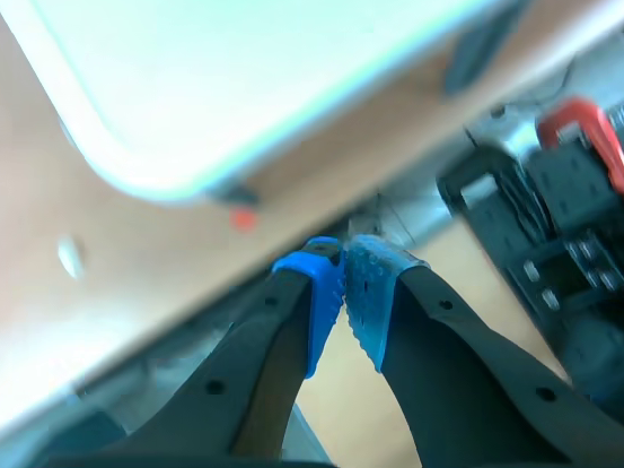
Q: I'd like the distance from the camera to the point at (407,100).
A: Around 449 millimeters.
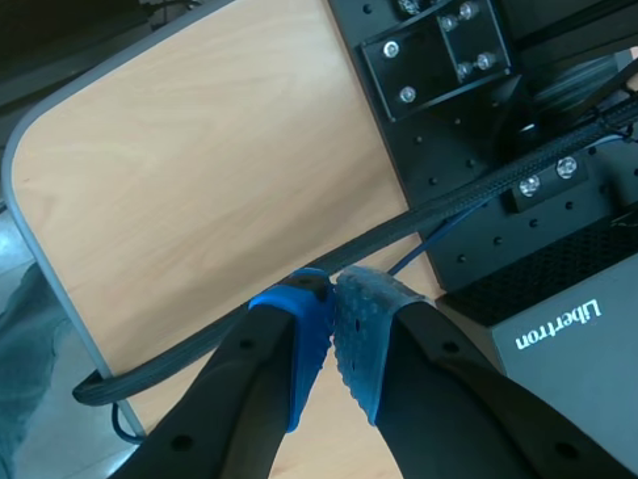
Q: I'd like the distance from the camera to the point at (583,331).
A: Around 327 millimeters.
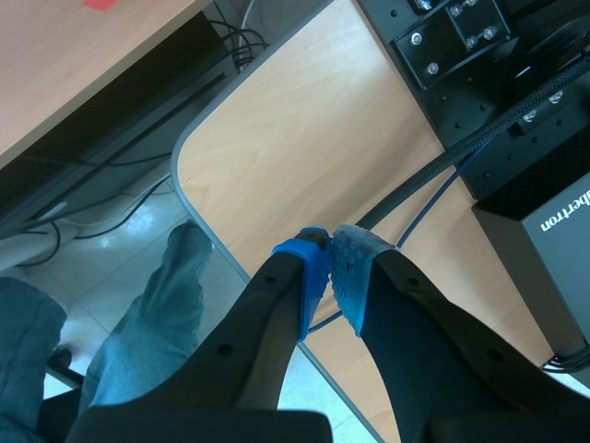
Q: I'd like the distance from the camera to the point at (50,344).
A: Around 938 millimeters.
